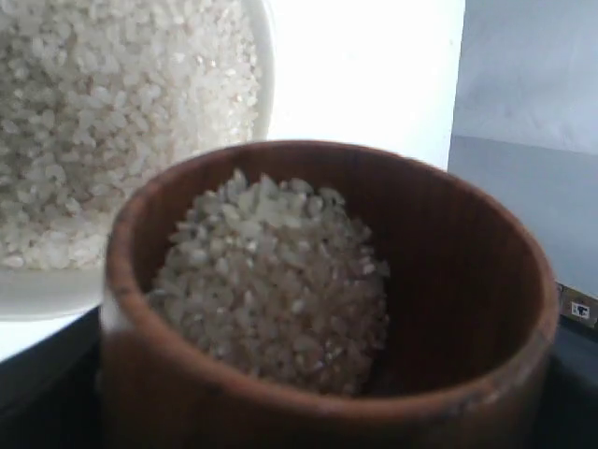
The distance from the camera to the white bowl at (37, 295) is 13.1 cm.
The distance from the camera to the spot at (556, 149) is 51.1 cm.
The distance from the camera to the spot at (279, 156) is 10.9 cm.
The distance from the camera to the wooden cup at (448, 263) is 10.4 cm.
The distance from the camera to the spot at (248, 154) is 10.6 cm.
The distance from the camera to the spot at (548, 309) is 7.6 cm.
